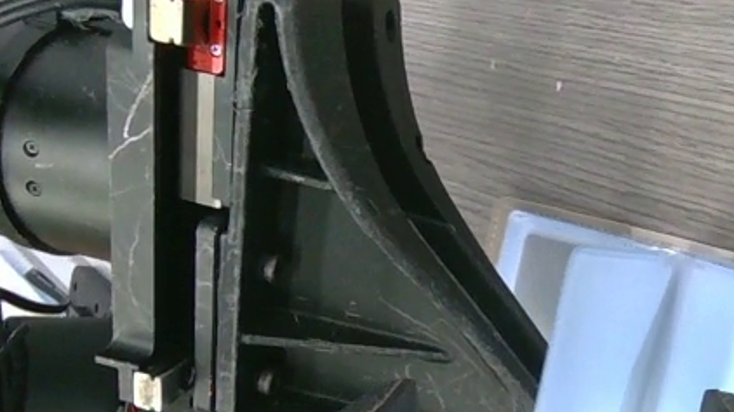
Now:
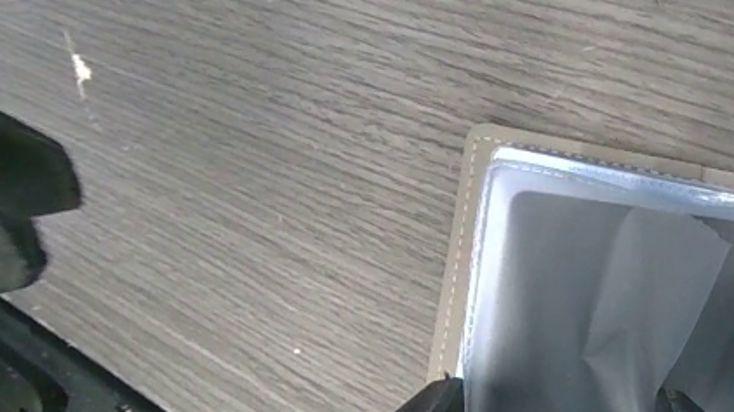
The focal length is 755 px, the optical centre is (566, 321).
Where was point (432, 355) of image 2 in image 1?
hidden
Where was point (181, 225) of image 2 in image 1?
hidden
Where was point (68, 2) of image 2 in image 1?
hidden
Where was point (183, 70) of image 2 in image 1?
hidden
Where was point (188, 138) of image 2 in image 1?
hidden
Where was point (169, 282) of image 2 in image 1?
hidden
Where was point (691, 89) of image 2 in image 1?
[597, 166]
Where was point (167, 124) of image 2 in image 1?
hidden
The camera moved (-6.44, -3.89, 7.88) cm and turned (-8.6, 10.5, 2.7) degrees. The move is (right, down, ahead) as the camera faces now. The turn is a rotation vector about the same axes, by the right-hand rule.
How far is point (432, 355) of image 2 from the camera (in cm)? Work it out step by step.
Same point in image 1: hidden, so can't triangulate
Depth by eye ≈ 19.8 cm
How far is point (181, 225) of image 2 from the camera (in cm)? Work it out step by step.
Same point in image 1: hidden, so can't triangulate
Depth by eye ≈ 24.0 cm
